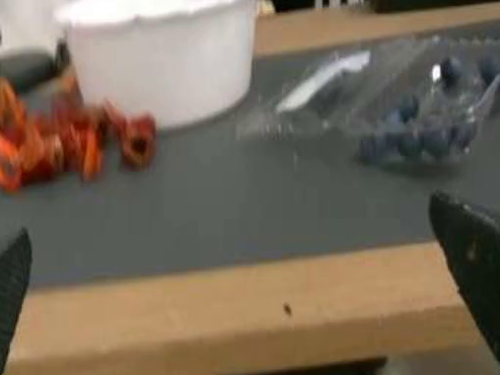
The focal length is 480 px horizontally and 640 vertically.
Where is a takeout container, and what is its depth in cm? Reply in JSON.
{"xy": [159, 44], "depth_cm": 43.6}
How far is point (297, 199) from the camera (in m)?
0.346
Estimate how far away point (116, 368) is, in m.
0.260
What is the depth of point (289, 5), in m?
2.605
